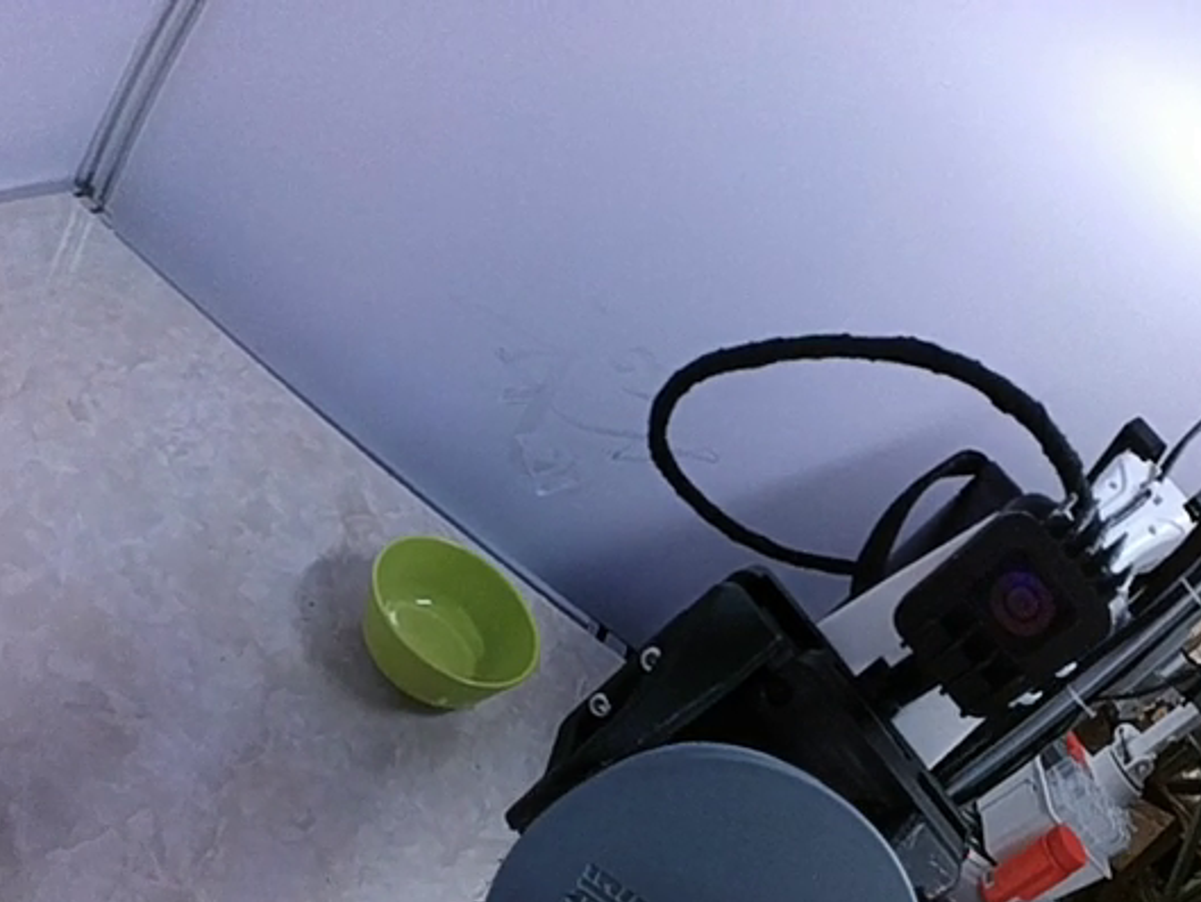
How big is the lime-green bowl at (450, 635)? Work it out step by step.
Real size ≈ 10.9 cm
Opposite edges: (377, 558), (507, 688)
Size in pixels = √((507 - 377)² + (688 - 558)²) = 184 px
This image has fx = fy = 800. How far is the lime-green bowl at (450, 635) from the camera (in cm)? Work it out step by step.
Depth = focal length × real size / size in pixels = 800 × 10.9 / 184 = 47.4 cm
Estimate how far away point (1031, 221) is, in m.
0.537
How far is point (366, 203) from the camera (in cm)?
58.0
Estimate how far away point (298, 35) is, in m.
0.518
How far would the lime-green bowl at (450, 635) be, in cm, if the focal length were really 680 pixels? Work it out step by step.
Depth = focal length × real size / size in pixels = 680 × 10.9 / 184 = 40.3 cm
